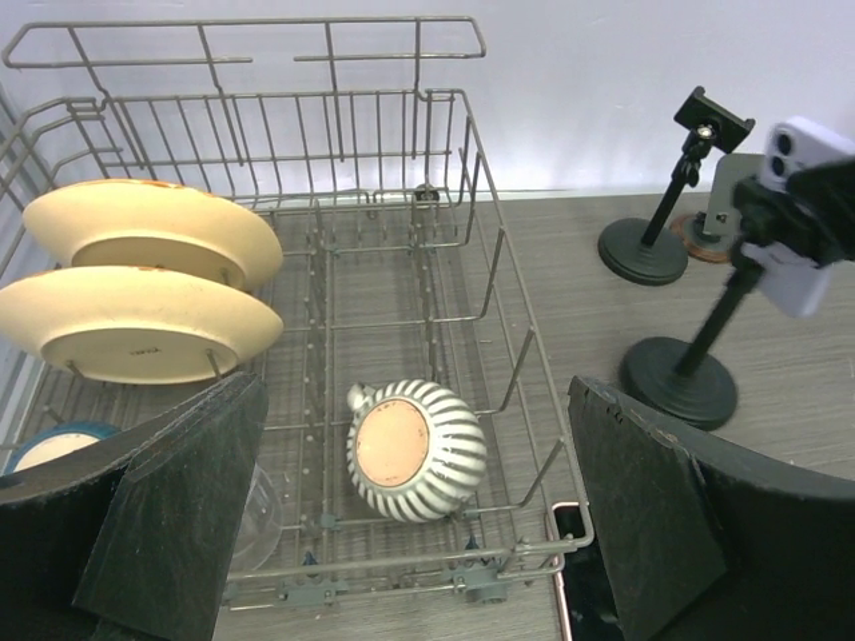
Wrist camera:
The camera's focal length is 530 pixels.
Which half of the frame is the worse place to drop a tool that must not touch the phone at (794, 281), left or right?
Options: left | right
right
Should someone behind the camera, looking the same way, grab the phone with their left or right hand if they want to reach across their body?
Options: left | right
left
